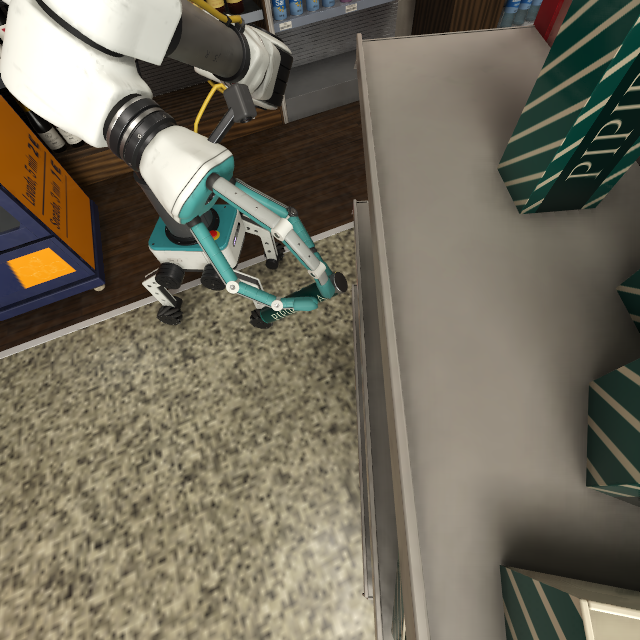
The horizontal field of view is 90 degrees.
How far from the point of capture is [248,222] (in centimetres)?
129.1

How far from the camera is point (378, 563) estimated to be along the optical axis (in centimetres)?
46.6

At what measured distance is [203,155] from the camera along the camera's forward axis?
0.28 meters

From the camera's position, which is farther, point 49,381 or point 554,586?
point 49,381

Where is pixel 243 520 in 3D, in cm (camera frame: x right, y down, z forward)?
(-24.8, 65.1, 103.5)

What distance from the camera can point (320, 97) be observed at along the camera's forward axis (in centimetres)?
210.6

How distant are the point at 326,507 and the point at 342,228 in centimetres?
123.7

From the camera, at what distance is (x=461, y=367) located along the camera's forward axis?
0.25 metres

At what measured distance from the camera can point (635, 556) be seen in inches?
7.38

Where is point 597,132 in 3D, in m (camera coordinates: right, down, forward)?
(0.221, -0.149, 0.253)

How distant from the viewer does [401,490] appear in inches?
8.02

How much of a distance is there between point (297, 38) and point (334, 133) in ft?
2.34

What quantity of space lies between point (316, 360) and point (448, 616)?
1.11 meters

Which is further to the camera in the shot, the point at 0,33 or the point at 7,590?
the point at 0,33

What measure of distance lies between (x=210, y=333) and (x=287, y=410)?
1.611 feet

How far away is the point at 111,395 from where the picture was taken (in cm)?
128.1

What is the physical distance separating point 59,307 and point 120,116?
5.451 ft

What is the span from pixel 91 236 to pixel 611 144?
1908mm

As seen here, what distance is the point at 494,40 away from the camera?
512mm

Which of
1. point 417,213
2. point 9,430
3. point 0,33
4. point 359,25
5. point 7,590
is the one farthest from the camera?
point 359,25

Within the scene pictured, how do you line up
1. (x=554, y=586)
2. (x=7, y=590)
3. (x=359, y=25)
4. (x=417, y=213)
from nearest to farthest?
(x=554, y=586) → (x=417, y=213) → (x=7, y=590) → (x=359, y=25)

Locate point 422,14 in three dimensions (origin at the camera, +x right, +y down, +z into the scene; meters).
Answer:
(0.714, -2.129, 2.222)

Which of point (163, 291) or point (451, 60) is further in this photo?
point (163, 291)
